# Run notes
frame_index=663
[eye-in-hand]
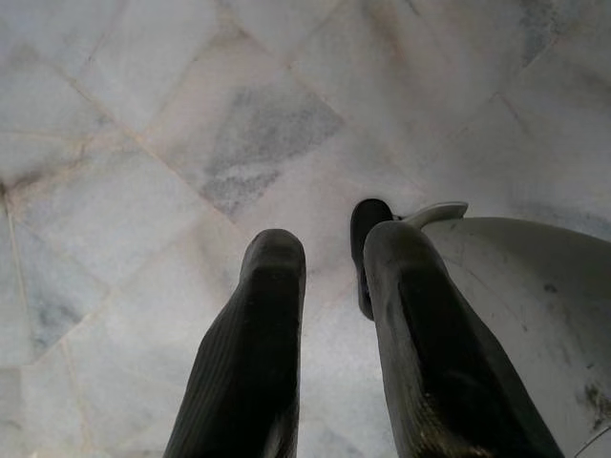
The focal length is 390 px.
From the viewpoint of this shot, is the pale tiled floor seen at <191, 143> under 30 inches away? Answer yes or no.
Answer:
Yes.
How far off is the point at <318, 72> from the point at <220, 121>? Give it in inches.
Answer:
7.2
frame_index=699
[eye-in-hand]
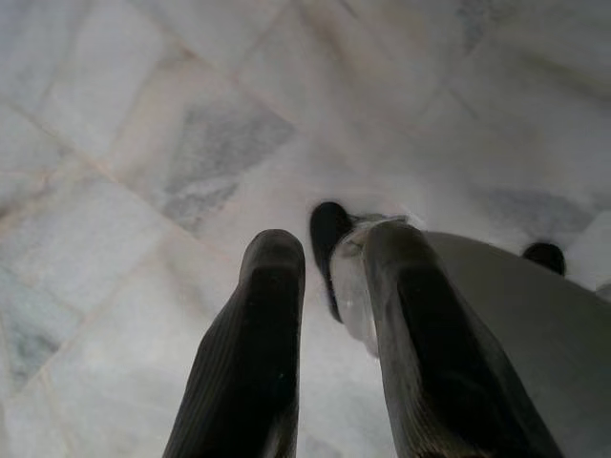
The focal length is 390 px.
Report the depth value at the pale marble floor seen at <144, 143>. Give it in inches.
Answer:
26.3
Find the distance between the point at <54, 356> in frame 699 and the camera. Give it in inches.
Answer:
27.4
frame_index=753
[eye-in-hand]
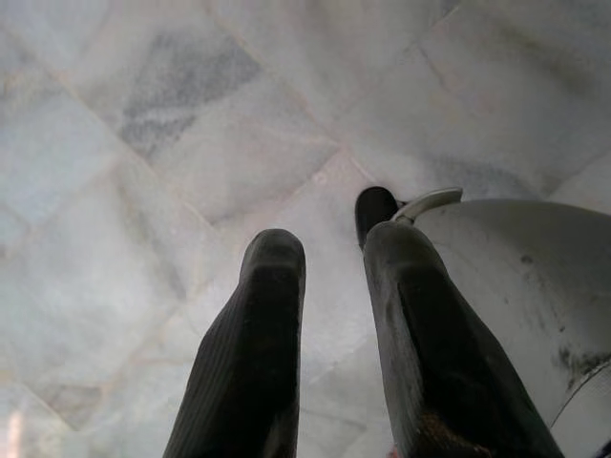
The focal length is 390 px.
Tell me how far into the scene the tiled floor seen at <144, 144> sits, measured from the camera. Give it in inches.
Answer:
26.2
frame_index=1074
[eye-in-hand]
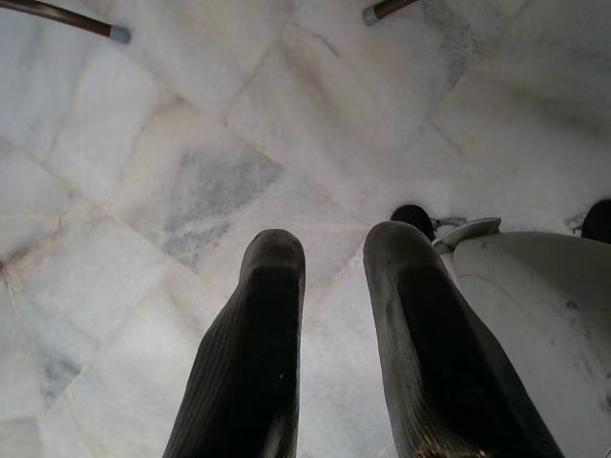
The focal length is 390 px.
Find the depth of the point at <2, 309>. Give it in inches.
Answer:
30.9
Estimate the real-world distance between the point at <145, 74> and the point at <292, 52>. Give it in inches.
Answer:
10.7
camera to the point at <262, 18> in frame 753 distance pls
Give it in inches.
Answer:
24.9
